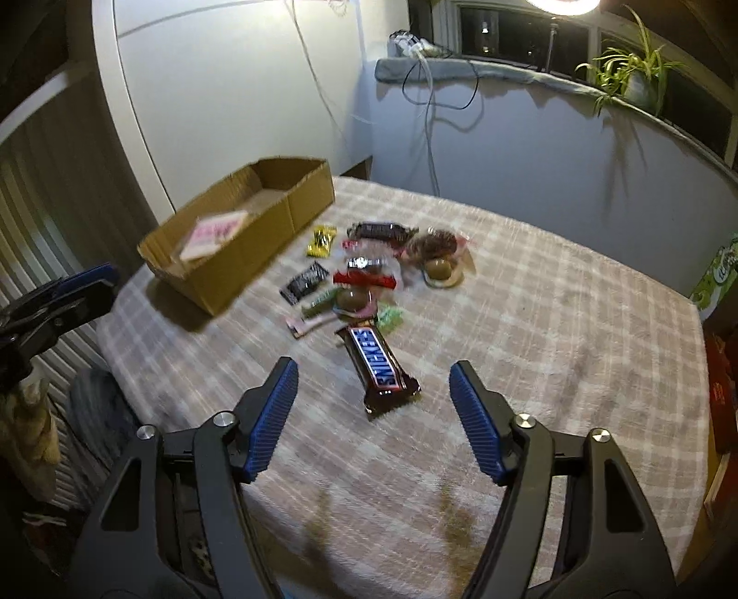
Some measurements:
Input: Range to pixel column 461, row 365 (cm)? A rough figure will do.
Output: 11 cm.
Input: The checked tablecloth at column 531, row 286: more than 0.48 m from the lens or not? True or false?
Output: False.
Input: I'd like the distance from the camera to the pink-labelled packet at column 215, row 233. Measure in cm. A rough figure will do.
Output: 32 cm.
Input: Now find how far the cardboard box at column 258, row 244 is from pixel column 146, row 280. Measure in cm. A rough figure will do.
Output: 22 cm.
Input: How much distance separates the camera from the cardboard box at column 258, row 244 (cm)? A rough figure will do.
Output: 30 cm.
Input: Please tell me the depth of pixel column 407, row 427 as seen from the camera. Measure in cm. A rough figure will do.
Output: 18 cm.
